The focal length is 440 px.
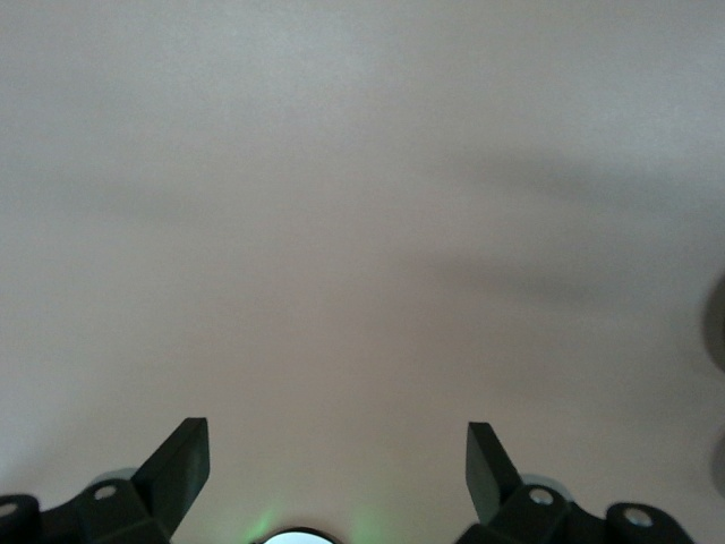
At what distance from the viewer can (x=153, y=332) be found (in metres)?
0.556

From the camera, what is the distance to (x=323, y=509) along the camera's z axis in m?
0.636

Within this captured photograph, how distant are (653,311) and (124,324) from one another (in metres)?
0.631

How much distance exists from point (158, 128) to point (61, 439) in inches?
19.23

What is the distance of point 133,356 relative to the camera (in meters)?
0.572

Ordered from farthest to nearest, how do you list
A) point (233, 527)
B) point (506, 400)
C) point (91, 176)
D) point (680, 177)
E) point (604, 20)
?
1. point (233, 527)
2. point (506, 400)
3. point (91, 176)
4. point (680, 177)
5. point (604, 20)

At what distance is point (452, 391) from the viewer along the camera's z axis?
0.545 meters

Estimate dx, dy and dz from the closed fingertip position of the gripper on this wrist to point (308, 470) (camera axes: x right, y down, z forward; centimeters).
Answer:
(-7.0, 20.9, 44.8)

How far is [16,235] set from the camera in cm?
52.6

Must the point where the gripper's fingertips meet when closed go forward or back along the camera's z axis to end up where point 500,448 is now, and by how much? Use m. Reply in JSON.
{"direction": "back", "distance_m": 0.033}

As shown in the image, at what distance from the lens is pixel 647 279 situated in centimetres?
47.0

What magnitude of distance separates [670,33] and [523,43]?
125 mm

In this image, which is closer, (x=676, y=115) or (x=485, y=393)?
(x=676, y=115)

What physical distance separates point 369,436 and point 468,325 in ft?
0.673

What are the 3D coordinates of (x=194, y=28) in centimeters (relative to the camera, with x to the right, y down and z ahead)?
(-16.7, -24.2, 42.4)

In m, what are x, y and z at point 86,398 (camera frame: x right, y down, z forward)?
(-0.389, 0.169, 0.606)

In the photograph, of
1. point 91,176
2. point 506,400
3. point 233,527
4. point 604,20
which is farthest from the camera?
point 233,527

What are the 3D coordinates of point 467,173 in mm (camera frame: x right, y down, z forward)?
(103, -105, 448)

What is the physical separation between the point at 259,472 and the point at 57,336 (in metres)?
0.328

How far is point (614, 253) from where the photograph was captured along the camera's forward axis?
0.463 meters

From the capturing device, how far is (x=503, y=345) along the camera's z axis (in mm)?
515

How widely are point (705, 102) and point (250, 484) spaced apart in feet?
2.313

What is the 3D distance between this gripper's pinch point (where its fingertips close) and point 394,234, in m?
0.336

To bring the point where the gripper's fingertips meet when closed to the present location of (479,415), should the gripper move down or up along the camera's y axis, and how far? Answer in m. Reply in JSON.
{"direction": "down", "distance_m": 0.113}

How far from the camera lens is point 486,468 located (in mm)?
124

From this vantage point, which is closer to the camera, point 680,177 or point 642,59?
point 642,59

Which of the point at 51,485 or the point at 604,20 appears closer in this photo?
the point at 604,20
